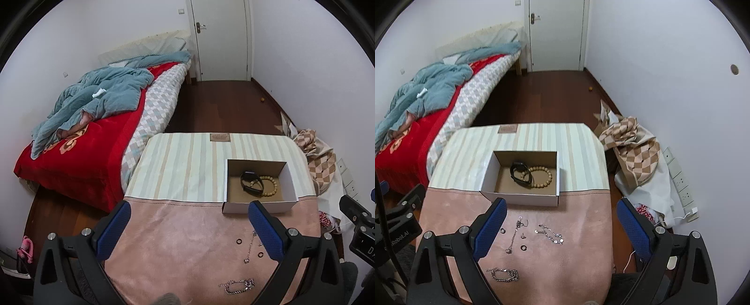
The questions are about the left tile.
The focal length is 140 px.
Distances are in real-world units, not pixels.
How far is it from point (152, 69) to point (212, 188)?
4.837 feet

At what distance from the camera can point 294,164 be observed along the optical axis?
39.5 cm

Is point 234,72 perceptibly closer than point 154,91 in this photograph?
No

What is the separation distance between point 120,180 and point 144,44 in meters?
2.193

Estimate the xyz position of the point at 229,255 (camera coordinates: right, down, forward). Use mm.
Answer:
(91, 218, 264)

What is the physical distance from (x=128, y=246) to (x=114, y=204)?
0.892 ft

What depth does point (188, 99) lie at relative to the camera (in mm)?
1735

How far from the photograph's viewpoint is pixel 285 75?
1046mm

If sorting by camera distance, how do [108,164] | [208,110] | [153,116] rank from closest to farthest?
1. [108,164]
2. [153,116]
3. [208,110]

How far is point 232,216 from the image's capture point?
326mm

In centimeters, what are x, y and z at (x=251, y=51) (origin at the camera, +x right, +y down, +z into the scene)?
(101.1, -173.2, 165.3)

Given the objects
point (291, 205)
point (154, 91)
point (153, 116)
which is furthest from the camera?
point (154, 91)

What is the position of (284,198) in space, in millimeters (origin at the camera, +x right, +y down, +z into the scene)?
(263, 106, 323)

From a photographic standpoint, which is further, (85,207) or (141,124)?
(85,207)

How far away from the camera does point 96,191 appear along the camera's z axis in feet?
1.649

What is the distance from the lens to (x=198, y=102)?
1657 millimetres

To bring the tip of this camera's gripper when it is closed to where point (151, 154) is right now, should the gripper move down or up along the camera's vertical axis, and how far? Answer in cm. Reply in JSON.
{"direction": "up", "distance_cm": 5.0}

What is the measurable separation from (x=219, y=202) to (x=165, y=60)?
5.829 feet

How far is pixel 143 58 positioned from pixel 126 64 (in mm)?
296

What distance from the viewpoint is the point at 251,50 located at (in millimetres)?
1641

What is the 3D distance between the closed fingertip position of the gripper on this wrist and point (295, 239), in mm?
98

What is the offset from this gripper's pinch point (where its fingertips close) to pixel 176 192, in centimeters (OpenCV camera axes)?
(-3.4, 5.6, 26.2)

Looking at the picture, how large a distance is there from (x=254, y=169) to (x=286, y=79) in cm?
135.7

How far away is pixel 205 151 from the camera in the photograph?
480 mm

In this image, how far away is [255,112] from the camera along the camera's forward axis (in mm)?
1411

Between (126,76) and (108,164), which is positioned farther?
(126,76)

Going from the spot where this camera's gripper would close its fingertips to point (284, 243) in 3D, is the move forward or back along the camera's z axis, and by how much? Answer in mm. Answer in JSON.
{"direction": "back", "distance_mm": 76}
